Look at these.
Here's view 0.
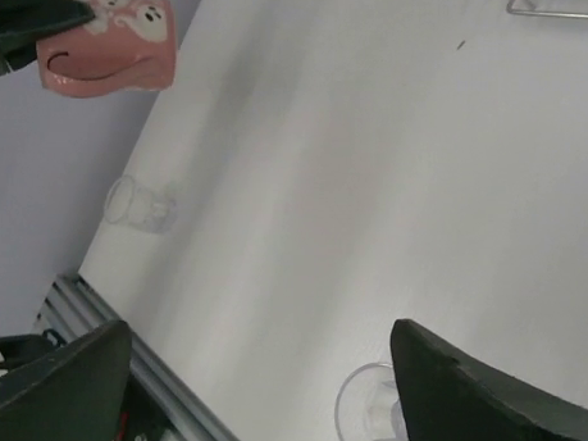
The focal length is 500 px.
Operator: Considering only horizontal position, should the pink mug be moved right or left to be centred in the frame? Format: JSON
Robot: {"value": "right"}
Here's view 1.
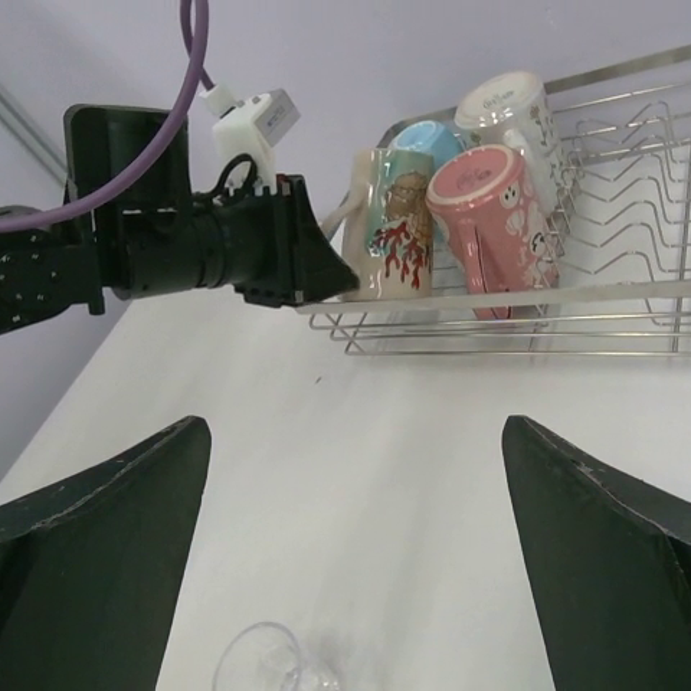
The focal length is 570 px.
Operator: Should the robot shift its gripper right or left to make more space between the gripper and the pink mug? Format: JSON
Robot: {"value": "left"}
